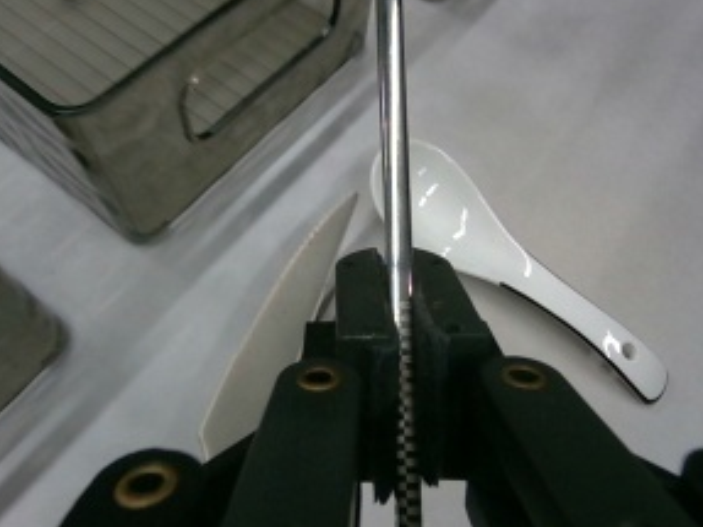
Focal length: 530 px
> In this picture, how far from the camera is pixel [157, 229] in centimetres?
About 20.3 centimeters.
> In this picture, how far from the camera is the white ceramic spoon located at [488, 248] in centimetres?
About 20.5 centimeters.
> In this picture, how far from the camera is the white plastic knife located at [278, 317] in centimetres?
About 17.5 centimeters.
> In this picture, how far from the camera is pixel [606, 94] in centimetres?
About 26.1 centimeters.
